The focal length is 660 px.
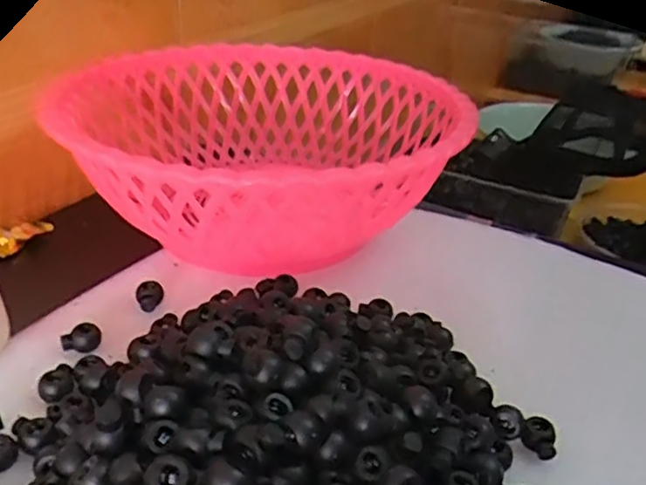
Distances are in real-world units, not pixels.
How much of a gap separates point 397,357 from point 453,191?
0.69 m

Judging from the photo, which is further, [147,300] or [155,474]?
[147,300]

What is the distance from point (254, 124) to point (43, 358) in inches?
12.73

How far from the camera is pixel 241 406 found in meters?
0.28

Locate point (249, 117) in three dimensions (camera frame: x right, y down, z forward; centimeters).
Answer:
(-7.0, -11.9, 62.9)

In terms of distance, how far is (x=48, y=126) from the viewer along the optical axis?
0.42m

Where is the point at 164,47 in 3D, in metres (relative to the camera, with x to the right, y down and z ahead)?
(-0.142, -0.175, 0.597)

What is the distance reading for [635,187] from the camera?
104.1 centimetres

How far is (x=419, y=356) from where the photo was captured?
1.193 feet

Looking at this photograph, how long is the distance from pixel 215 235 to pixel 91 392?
0.387 ft

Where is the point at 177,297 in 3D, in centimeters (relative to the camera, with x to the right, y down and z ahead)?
(-9.4, 3.6, 42.8)

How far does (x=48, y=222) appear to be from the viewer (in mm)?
514

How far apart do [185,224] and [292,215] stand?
0.219ft

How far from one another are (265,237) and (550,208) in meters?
0.62

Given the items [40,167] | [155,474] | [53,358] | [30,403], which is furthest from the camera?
[40,167]

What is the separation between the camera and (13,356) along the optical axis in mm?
383

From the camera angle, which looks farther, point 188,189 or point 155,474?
point 188,189

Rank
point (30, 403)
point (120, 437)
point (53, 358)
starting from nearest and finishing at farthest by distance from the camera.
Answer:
point (120, 437) < point (30, 403) < point (53, 358)

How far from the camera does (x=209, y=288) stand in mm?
437

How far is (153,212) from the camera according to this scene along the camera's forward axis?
0.41 m

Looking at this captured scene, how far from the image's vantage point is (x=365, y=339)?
36.2cm

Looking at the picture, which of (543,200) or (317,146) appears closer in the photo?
(317,146)
